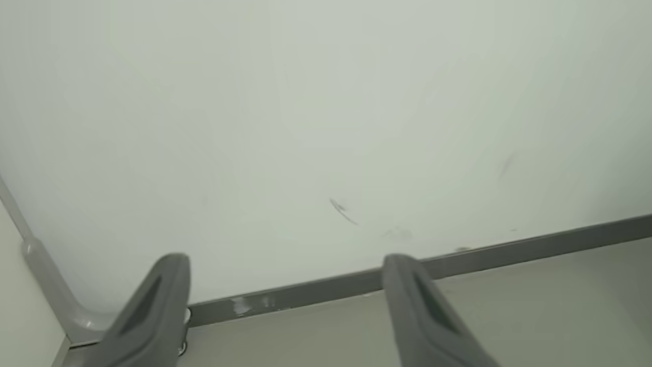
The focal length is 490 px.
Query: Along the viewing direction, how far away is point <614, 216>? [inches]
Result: 33.0
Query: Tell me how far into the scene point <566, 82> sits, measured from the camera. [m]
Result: 0.714
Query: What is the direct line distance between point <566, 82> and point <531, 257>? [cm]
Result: 29.7
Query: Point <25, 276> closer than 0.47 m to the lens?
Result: no
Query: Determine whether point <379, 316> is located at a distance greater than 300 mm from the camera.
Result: yes
